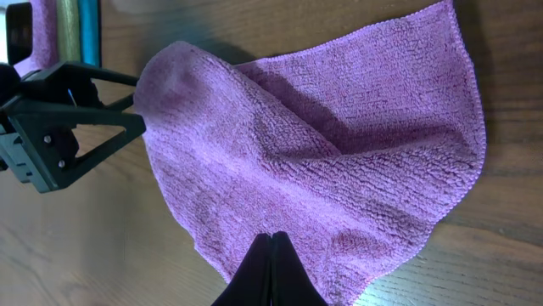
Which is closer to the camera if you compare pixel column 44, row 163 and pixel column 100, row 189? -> pixel column 44, row 163
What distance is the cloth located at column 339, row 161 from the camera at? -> 0.17m
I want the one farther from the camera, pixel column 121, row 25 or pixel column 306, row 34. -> pixel column 121, row 25
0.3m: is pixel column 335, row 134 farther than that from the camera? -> no
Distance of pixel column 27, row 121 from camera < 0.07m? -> no
